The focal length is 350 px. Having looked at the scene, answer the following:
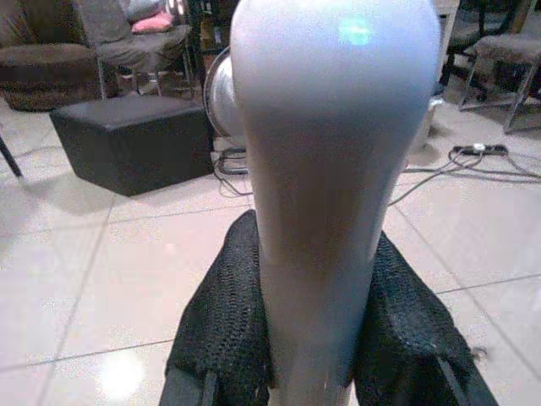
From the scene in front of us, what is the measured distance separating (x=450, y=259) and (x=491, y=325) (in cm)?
20.8

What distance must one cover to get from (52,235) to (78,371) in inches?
21.19

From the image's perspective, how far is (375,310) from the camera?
0.062 m

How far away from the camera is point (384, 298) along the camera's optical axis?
2.43 inches

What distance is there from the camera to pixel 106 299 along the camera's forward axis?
88.8cm

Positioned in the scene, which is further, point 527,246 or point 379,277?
point 527,246

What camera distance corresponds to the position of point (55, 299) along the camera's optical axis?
0.896m

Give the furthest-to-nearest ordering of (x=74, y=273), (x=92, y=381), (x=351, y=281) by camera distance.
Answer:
(x=74, y=273) → (x=92, y=381) → (x=351, y=281)

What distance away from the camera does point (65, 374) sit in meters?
0.734

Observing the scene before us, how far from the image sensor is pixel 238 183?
1.326 metres

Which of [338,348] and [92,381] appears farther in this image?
[92,381]

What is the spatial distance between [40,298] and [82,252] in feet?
0.570

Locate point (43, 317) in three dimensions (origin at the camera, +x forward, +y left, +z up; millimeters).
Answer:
(850, 570, -281)

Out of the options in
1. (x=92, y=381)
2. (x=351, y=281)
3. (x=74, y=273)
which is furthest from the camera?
(x=74, y=273)

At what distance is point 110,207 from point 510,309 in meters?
1.239

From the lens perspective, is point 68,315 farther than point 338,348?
Yes

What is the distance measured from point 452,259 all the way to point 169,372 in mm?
1052

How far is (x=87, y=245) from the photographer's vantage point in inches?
41.85

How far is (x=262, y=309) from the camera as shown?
2.41 inches

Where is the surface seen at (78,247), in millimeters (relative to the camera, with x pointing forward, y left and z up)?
(1057, 601, -134)

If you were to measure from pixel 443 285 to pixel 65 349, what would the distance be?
923 mm

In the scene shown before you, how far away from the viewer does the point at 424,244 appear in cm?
101.5

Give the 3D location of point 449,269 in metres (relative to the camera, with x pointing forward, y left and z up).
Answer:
(0.936, -0.474, -0.178)
